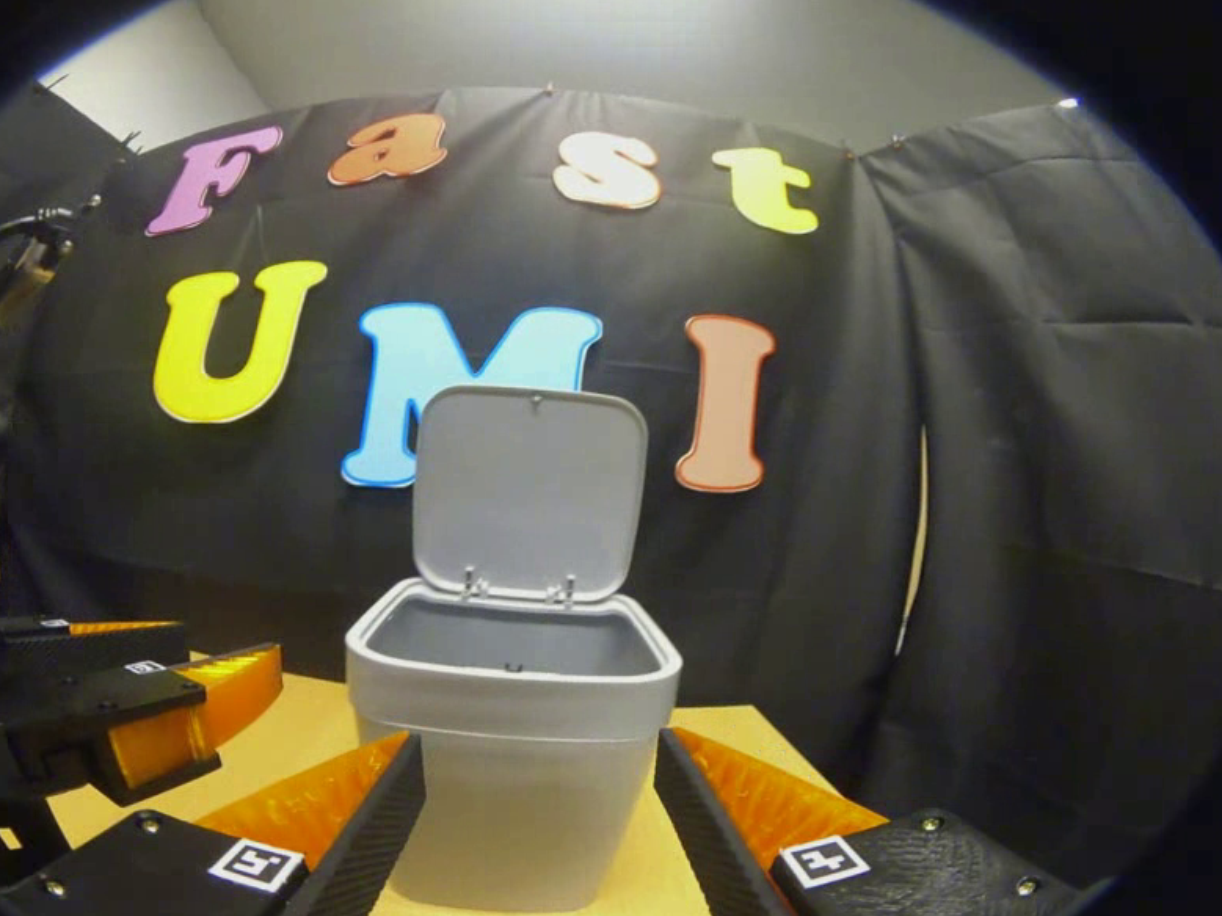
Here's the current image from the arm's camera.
need width of the lid
=> 19.5 cm
